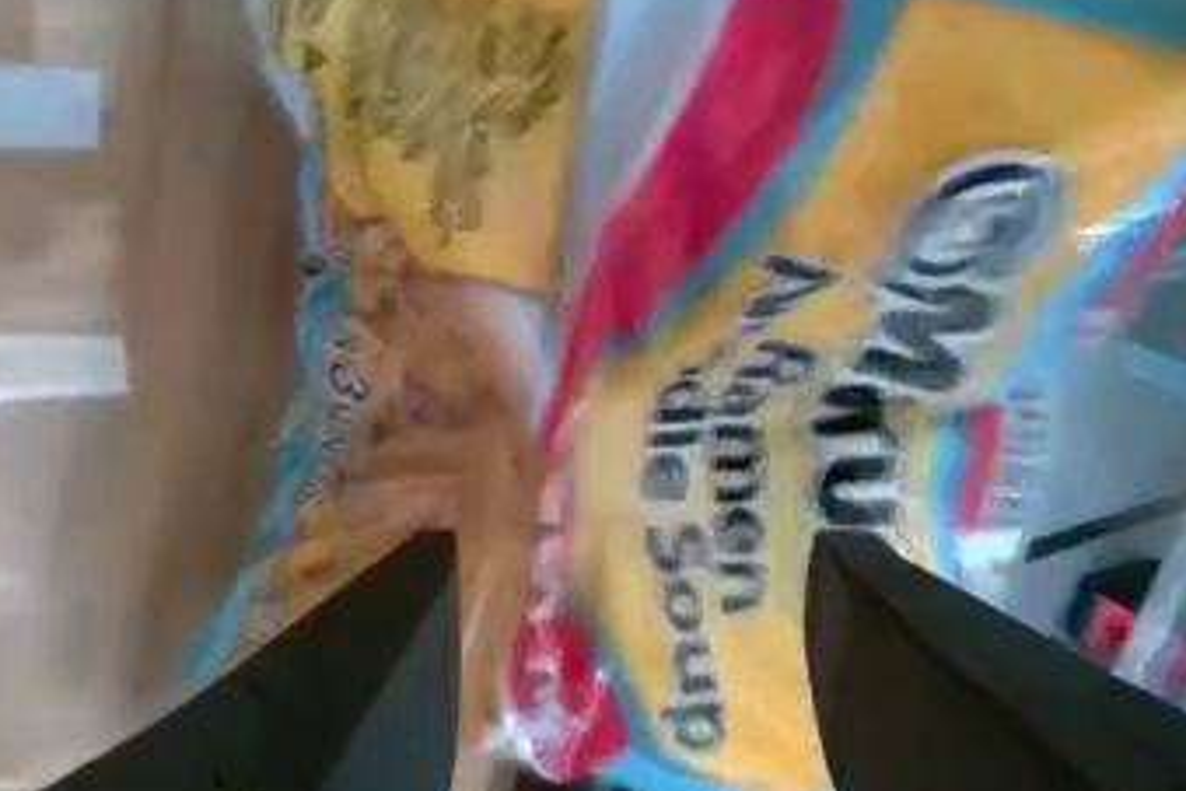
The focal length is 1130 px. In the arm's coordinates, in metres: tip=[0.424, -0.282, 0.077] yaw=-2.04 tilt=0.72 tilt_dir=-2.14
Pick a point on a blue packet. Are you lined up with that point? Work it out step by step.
Blue packet: at (799, 278)
Where the gripper would land, going straight down: (483, 480)
Gap right in the image ≈ 0.031 m
Gap up in the image ≈ 0.023 m
Image right, in the arm's axes = (cos(yaw), sin(yaw)) = (cos(-2.04), sin(-2.04)) = (-0.452, -0.892)
Image up, in the arm's axes = (-sin(yaw), cos(yaw)) = (0.892, -0.452)
Move = gap right · image right + gap up · image up = 0.031 · (-0.452, -0.892) + 0.023 · (0.892, -0.452) = (0.007, -0.038) m
Goal = tip + move = (0.424, -0.282) + (0.007, -0.038) = (0.431, -0.320) m
Length of the move = √(0.007² + (-0.038)²) = 0.039 m
Lined up (within 0.02 m)? 0.039 ≥ 0.02, so no
